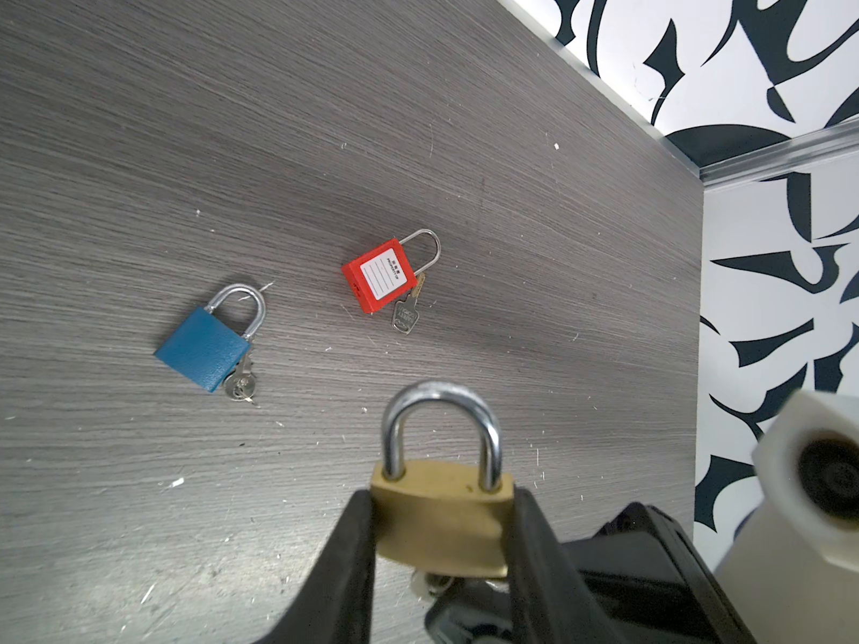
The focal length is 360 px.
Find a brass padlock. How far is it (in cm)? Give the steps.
Position in the image: (444, 504)
Endpoints: (434, 573), (451, 383)
Size in pixels = sqrt((451 - 434)^2 + (573 - 383)^2) = 191 px
Physical size ≈ 4.5 cm
Distance from the camera = focal length * physical size / size in pixels = 360 * 4.5 / 191 = 8.5 cm
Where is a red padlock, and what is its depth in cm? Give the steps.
Position in the image: (380, 276)
Endpoints: (383, 244), (409, 290)
Size in pixels = sqrt((409 - 383)^2 + (290 - 244)^2) = 53 px
Physical size ≈ 3.9 cm
Distance from the camera = focal length * physical size / size in pixels = 360 * 3.9 / 53 = 26.5 cm
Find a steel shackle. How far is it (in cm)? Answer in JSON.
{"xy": [430, 390], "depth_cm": 8.6}
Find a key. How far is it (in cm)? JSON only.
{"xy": [405, 312], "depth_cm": 30.5}
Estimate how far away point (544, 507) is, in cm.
39.0
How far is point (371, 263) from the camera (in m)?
0.270
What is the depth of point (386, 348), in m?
0.295
